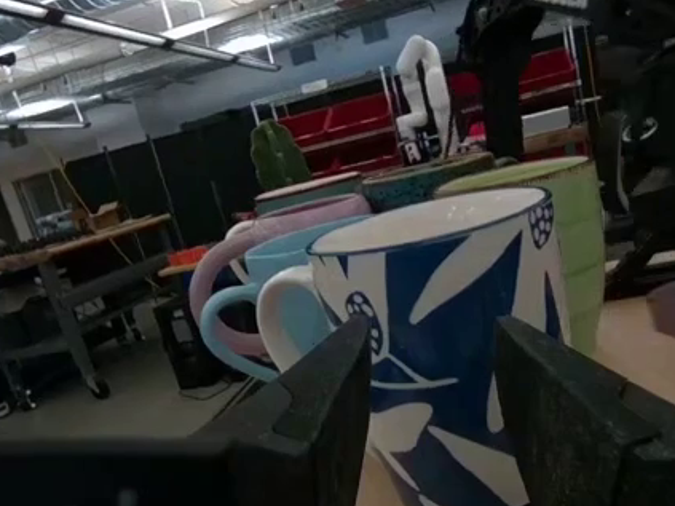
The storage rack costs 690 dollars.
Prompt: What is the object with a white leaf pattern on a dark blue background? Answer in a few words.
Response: A patterned mug

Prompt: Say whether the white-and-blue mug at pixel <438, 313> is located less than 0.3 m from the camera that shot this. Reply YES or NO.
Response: YES.

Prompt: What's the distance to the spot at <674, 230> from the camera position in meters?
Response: The depth of the spot at <674, 230> is 0.38 m.

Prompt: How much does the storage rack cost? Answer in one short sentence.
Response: The storage rack costs 690 dollars.

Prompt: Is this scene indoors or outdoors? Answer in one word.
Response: Indoors

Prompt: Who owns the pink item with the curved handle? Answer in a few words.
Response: The photo can't show that.

